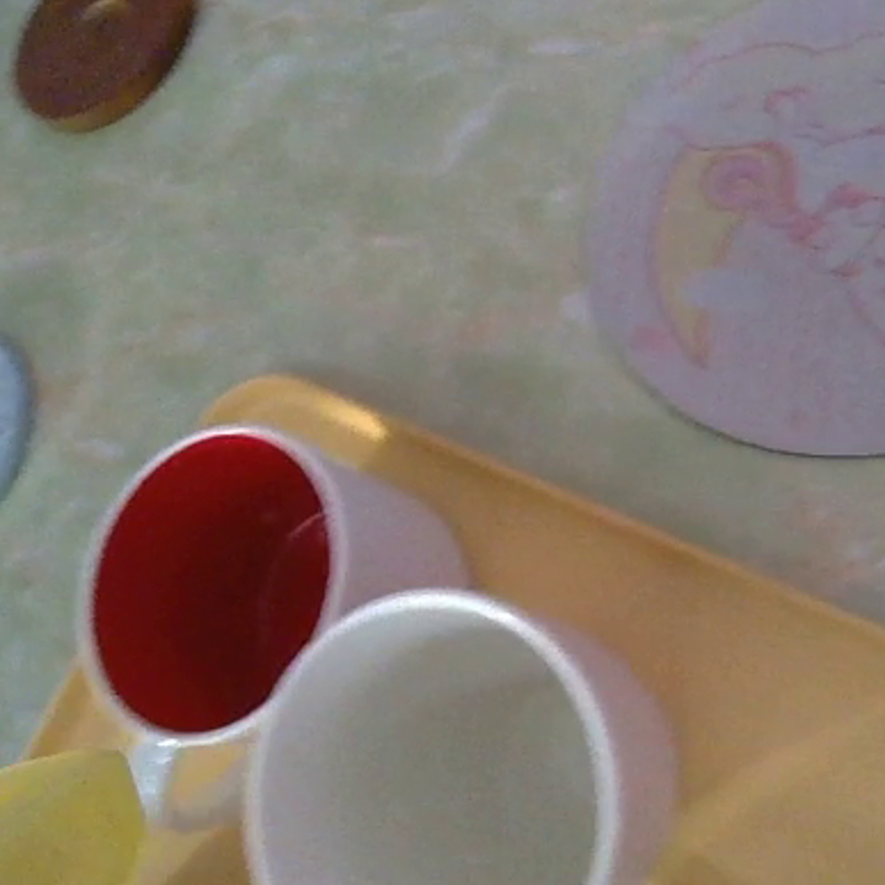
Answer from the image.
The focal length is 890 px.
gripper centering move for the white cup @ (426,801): left: 3.8 cm, down: 11.1 cm
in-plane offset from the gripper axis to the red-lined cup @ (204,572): left: 11.6 cm, down: 8.5 cm
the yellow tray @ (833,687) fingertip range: 17.6 cm
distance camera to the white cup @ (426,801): 23.0 cm
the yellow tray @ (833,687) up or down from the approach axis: down
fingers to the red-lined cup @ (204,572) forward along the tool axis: 16.8 cm
